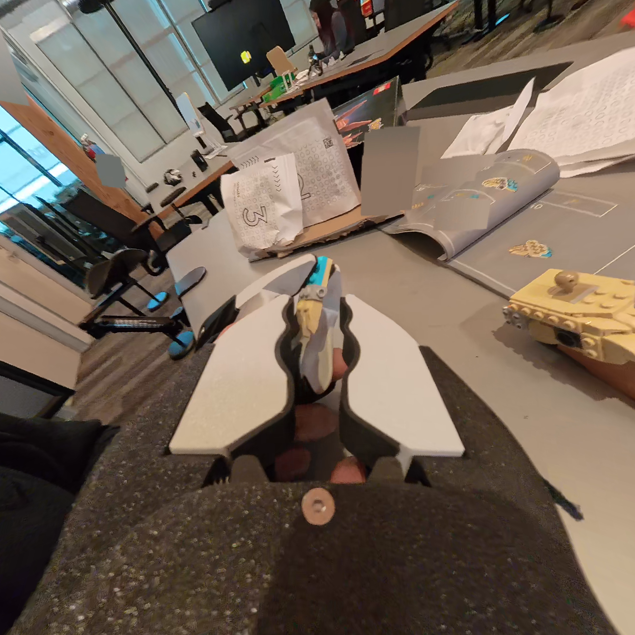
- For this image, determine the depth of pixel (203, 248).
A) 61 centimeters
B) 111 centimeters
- A) 61 centimeters
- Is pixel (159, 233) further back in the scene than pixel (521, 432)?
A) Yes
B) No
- A) Yes
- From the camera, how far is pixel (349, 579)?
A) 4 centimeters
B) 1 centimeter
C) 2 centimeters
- A) 4 centimeters
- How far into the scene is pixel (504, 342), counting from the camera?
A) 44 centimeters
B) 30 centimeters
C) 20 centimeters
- C) 20 centimeters
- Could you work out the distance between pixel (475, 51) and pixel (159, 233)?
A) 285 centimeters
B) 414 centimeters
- B) 414 centimeters
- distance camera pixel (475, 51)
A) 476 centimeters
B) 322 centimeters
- B) 322 centimeters
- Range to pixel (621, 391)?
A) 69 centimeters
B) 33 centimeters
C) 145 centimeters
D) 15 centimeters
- D) 15 centimeters
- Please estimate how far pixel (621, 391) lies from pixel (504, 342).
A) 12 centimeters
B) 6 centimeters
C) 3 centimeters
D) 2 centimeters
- B) 6 centimeters
